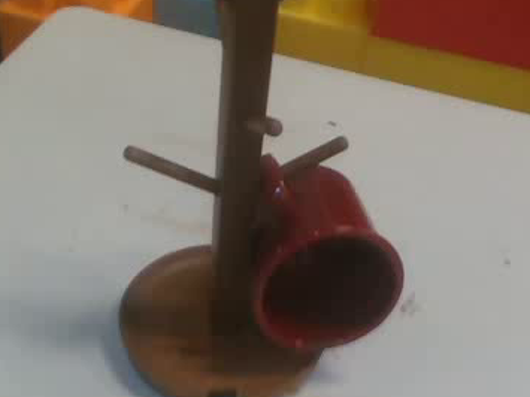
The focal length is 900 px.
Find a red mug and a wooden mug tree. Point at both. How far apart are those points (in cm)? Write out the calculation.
Red mug: pixel (329, 278), depth: about 64.5 cm
Wooden mug tree: pixel (193, 341), depth: about 62.3 cm
Gap in the image plane: about 10.4 cm
Depth gap = 64.5 - 62.3 = 2.2 cm
Distance = sqrt(gap in the image plane^2 + depth gap^2) = sqrt(10.4^2 + 2.2^2) = 10.6 cm
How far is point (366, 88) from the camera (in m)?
0.905
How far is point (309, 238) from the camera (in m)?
0.539
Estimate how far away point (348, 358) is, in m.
0.641
